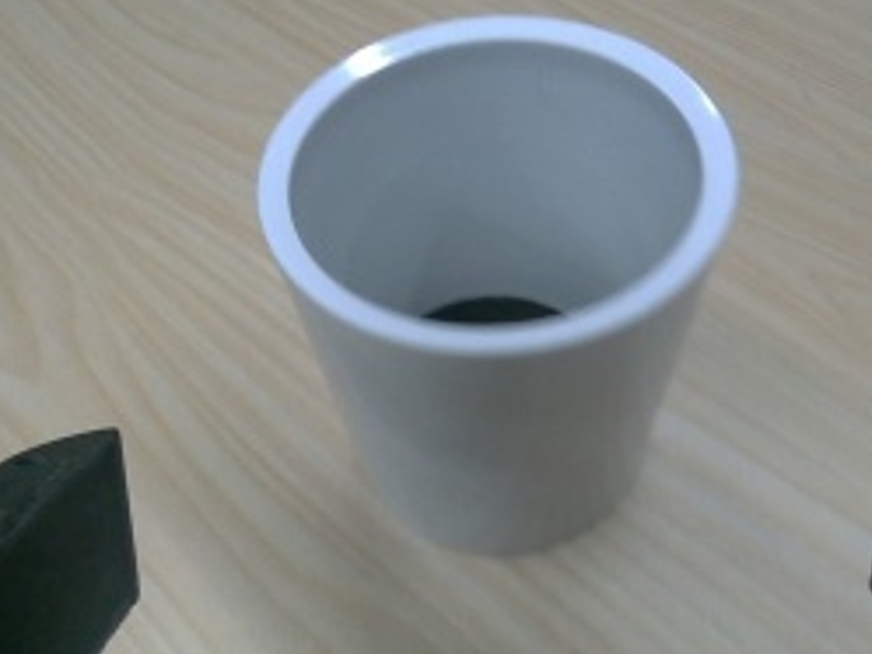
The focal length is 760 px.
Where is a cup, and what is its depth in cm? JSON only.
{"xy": [499, 281], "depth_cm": 20.7}
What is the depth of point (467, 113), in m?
0.169
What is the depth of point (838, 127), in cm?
27.0
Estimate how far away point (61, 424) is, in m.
0.233
